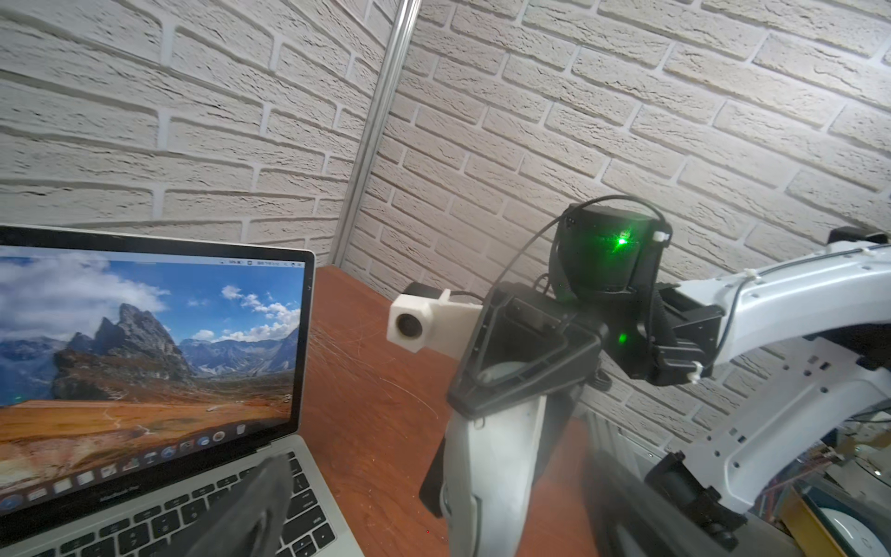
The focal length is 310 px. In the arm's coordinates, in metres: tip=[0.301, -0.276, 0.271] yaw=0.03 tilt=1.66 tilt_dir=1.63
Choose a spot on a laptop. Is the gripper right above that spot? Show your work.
Laptop: at (144, 338)
Where the gripper would land: below the image
Offset right in the image ≈ -0.208 m
Offset up in the image ≈ 0.152 m
Image right, in the arm's axes = (cos(yaw), sin(yaw)) = (cos(0.03), sin(0.03)) = (1.000, 0.030)
Image up, in the arm's axes = (-sin(yaw), cos(yaw)) = (-0.030, 1.000)
Move = offset right * image right + offset up * image up = -0.208 * (1.000, 0.030) + 0.152 * (-0.030, 1.000) = (-0.213, 0.146) m
Goal = tip + move = (0.301, -0.276) + (-0.213, 0.146) = (0.088, -0.130) m
Length of the move = sqrt((-0.213)^2 + 0.146^2) = 0.258 m
Lined up (within 0.02 m)? 0.258 >= 0.02, so no
